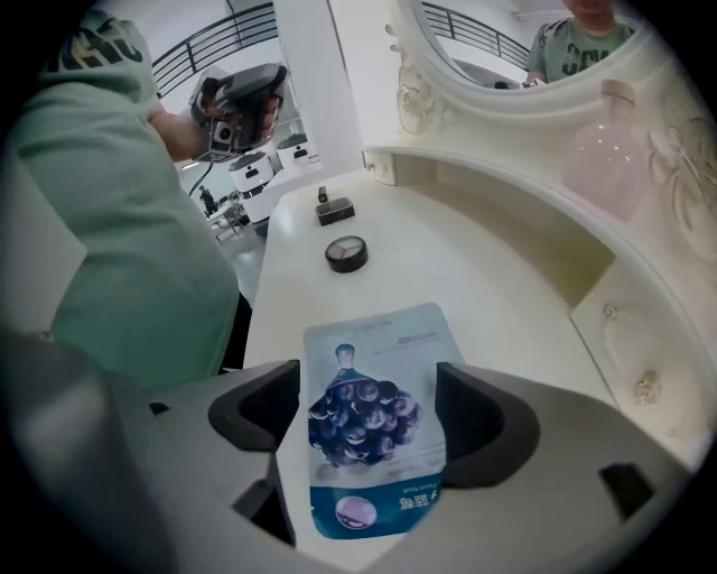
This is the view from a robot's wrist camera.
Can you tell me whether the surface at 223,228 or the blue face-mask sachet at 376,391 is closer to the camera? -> The blue face-mask sachet at 376,391
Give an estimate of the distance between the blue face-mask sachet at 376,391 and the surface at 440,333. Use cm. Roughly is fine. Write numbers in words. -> Seven centimetres
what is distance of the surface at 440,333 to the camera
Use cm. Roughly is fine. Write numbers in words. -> Thirteen centimetres
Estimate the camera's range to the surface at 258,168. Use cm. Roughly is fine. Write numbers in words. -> One hundred sixty-three centimetres
